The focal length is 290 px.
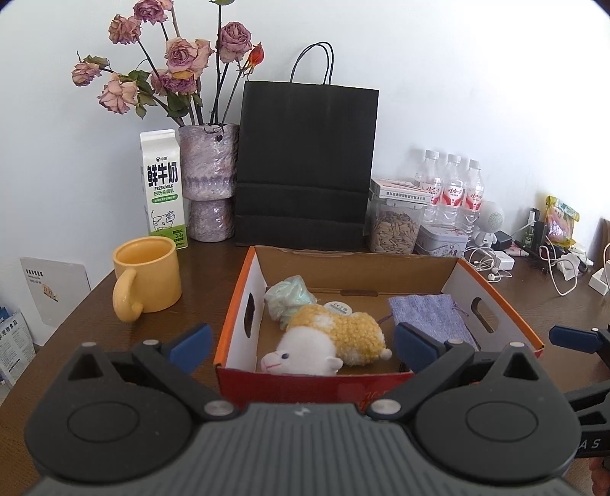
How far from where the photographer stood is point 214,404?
6.0cm

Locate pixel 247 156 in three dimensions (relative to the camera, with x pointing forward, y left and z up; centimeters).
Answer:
(50.2, 10.3, 18.4)

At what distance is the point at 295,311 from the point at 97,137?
69.2cm

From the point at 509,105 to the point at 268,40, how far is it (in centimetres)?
62.2

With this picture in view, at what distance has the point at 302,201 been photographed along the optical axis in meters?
0.533

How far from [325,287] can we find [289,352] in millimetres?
202

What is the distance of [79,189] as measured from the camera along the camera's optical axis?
0.611 meters

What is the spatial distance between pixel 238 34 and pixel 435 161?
1.608 ft

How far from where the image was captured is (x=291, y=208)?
539mm

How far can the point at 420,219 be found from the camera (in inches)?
21.67

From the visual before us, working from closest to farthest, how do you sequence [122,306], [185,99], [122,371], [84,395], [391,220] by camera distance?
[84,395], [122,371], [122,306], [185,99], [391,220]

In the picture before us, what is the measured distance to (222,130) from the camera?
1.534ft

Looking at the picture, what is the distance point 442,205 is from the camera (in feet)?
1.957

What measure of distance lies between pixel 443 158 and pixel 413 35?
31.0 cm

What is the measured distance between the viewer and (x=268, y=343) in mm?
314

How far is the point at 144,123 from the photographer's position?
1.808 feet

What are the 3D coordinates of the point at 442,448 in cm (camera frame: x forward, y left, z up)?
(4.2, -2.8, -3.9)

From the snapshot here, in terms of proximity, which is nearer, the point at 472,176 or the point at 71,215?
the point at 472,176

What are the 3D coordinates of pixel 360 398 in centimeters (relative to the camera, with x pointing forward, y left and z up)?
(20.7, -4.6, -11.6)

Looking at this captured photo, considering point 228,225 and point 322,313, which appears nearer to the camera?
point 322,313

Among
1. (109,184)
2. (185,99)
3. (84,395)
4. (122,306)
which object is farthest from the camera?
(109,184)

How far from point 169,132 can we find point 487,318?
609 mm

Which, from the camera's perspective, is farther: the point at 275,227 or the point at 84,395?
the point at 275,227
